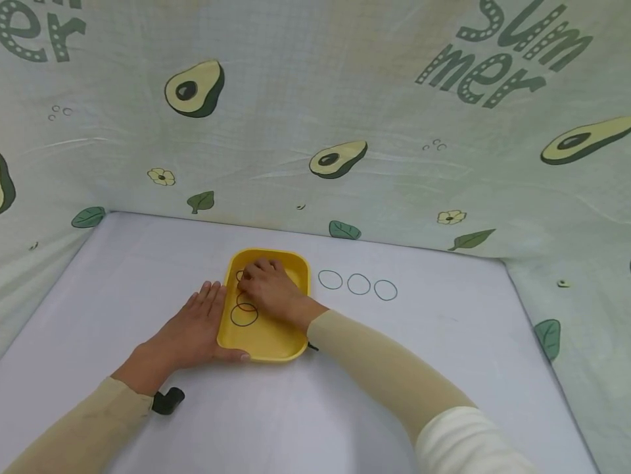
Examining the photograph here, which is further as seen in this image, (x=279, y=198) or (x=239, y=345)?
(x=279, y=198)

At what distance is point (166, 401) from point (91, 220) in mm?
476

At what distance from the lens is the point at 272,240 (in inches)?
29.23

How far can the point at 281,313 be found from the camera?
1.702ft

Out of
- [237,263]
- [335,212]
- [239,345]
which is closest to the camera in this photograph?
[239,345]

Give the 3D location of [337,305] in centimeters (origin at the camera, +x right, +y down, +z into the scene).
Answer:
(4.6, 16.0, 64.5)

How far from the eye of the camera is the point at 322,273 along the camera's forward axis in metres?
0.69

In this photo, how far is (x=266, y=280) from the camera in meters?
0.55

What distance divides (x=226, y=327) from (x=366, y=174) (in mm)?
418

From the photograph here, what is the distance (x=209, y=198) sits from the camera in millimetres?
647

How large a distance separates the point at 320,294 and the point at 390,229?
0.786ft

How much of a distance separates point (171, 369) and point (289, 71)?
0.49 metres

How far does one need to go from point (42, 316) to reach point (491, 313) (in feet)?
2.95

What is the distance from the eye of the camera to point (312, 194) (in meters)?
0.64

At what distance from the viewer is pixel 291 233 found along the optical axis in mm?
764

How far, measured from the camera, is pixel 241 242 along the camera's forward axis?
2.381 feet

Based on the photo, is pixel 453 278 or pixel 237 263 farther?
pixel 453 278

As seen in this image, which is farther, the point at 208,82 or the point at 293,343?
the point at 293,343

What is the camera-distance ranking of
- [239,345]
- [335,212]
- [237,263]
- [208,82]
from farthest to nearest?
[335,212] > [237,263] > [239,345] > [208,82]

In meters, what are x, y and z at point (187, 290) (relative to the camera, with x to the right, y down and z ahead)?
(-0.285, 0.134, 0.639)

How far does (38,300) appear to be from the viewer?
51.5 cm

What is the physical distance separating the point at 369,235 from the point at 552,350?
41.1cm

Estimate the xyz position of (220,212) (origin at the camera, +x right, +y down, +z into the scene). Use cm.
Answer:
(-22.7, -6.4, 69.6)
